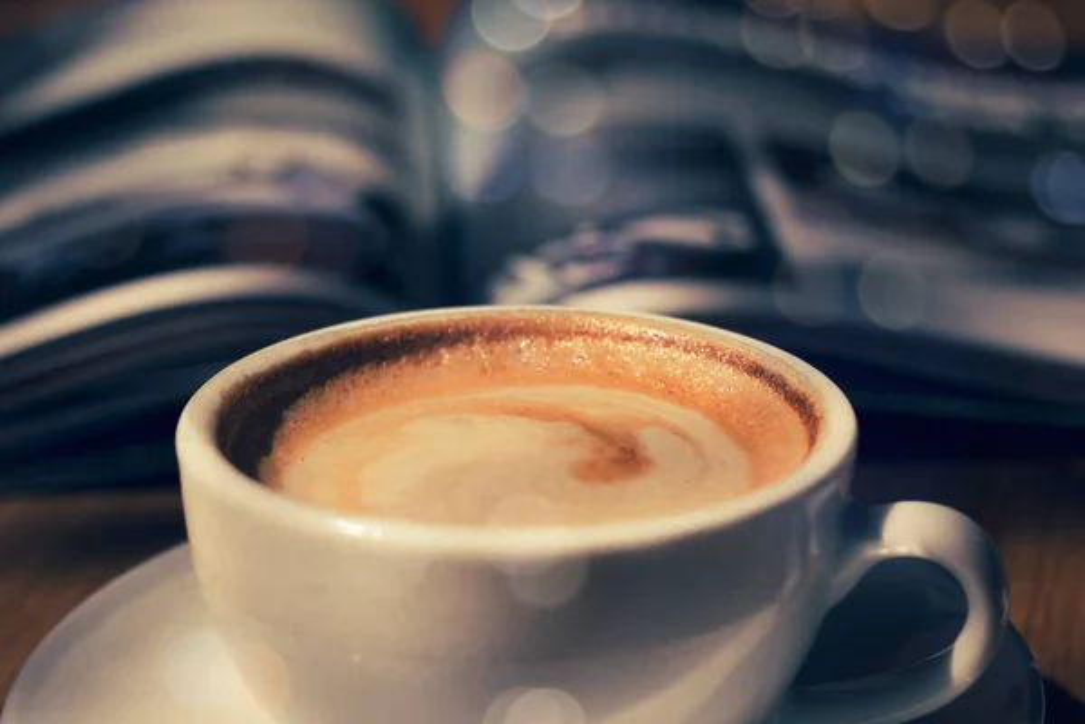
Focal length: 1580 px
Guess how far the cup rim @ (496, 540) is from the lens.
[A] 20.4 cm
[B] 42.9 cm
[A] 20.4 cm
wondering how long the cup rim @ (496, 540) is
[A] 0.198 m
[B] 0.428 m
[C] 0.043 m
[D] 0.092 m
[D] 0.092 m
